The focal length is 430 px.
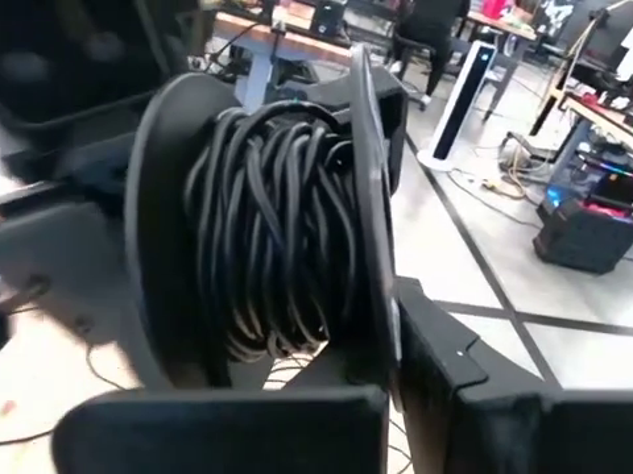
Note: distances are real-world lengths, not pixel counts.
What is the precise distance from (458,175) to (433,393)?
3385 mm

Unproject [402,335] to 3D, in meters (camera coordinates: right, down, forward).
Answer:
(0.017, 0.020, 0.084)

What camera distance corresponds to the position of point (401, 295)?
0.093 m

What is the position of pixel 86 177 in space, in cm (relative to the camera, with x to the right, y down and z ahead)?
(-6.6, -1.7, 12.6)

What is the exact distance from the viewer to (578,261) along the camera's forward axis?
2.444 m

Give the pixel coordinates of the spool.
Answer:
(369,198)

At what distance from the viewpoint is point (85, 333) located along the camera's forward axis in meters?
0.134

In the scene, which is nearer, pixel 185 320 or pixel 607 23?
pixel 185 320

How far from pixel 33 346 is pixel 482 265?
2.177 m

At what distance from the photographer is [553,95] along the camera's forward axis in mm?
3188

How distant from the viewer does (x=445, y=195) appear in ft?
9.433

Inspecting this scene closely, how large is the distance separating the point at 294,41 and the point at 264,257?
74.28 inches

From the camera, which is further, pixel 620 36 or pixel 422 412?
pixel 620 36

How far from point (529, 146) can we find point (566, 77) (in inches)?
23.85

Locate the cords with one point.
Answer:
(278, 225)

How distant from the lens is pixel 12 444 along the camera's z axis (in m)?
0.383

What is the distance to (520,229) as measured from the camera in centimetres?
272.9

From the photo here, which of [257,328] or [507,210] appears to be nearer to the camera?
[257,328]

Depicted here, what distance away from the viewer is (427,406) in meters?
0.070
